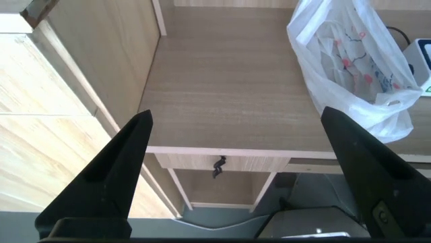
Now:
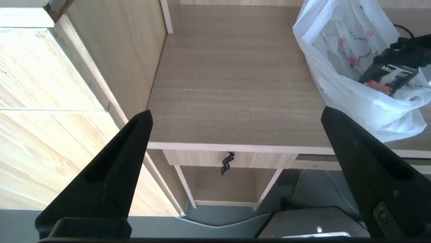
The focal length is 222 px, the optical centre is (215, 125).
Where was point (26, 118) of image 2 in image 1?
[13, 122]
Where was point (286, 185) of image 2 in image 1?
[283, 187]
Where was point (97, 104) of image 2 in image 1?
[84, 109]
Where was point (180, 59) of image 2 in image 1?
[173, 61]
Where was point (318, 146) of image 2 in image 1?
[309, 150]
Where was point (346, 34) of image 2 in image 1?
[341, 36]
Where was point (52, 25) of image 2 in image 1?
[31, 31]
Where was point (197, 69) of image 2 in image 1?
[190, 72]
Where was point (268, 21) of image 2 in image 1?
[262, 23]
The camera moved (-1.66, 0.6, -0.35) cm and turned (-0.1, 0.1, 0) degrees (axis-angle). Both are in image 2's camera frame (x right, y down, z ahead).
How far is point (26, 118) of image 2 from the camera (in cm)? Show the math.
In image 1: (13, 122)
Lens distortion: small
Without the rotation = (13, 122) rotated by (0.1, -0.1, 0) degrees = (12, 122)
Disparity in x = 12 - 26 = -14 px
Pixels from centre = 12 - 215 = -203 px
Depth = (focal length * move right - pixels from centre * move ahead) / disparity = (222 * (-1.66) - (-203) * (-0.35)) / (-14) = (-368.52 - 71.05) / (-14) = -439.57 / (-14) = 31.4 cm
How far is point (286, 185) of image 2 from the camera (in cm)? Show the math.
In image 1: (283, 187)
Lens distortion: small
Without the rotation = (283, 187) rotated by (0.1, -0.1, 0) degrees = (283, 187)
Disparity in x = 283 - 286 = -3 px, too small to triangulate
Depth: about 104.3 cm
